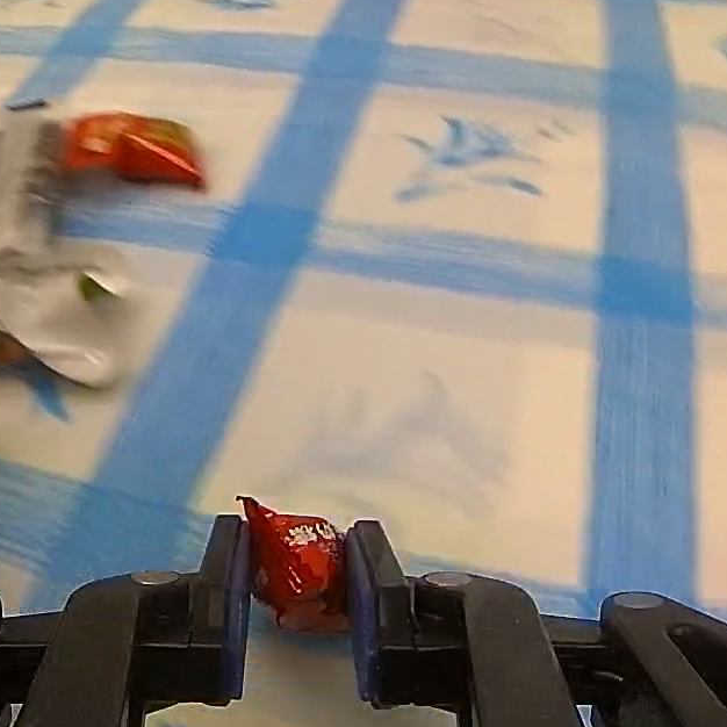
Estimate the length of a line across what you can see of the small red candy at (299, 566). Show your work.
True size ~ 2.0 cm
Edges: (289, 513), (312, 633)
Apparent size = sqrt((312 - 289)**2 + (633 - 513)**2) = 122 px
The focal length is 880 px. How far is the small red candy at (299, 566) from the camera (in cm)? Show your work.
Depth = focal length * true size / apparent size = 880 * 2.0 / 122 = 14.4 cm
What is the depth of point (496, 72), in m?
0.33
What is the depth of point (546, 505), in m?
0.19
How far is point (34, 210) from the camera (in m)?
0.25
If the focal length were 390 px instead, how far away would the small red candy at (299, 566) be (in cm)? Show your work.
Depth = focal length * true size / apparent size = 390 * 2.0 / 122 = 6.4 cm
